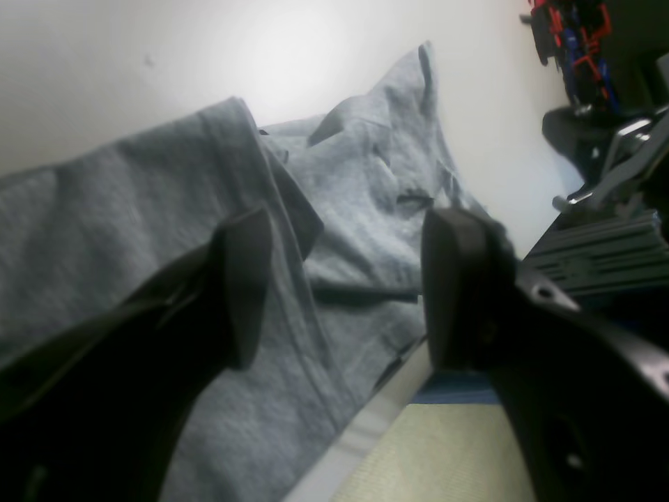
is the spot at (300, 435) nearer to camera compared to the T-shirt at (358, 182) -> yes
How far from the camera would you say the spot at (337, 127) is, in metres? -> 0.240 m
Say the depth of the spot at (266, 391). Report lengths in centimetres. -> 20.1 cm
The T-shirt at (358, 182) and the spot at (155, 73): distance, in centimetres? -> 12.7 cm
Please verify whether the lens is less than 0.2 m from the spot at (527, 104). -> no
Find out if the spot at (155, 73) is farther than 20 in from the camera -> no
